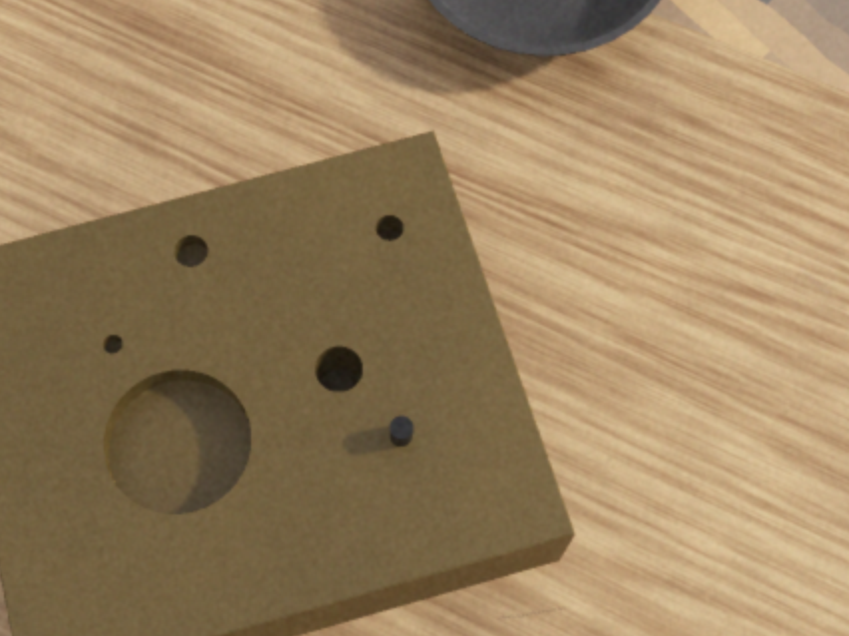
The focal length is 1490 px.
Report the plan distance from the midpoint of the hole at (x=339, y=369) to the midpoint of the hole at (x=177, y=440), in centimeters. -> around 5.0 centimeters
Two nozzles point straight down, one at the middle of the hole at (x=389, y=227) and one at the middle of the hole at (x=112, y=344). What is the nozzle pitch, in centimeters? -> around 8.9 centimeters
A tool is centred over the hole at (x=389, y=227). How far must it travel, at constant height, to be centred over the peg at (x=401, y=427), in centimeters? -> around 6.4 centimeters
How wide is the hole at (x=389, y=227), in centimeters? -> around 0.8 centimeters
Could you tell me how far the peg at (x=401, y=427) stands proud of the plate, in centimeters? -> around 0.8 centimeters
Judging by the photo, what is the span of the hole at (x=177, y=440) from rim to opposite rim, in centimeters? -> around 4.2 centimeters
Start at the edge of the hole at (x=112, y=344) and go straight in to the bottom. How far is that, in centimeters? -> around 0.5 centimeters
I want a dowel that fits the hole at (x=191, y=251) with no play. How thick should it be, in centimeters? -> around 1.0 centimeters
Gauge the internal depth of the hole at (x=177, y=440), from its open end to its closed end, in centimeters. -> around 1.0 centimeters
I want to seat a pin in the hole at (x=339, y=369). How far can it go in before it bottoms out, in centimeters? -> around 2.1 centimeters
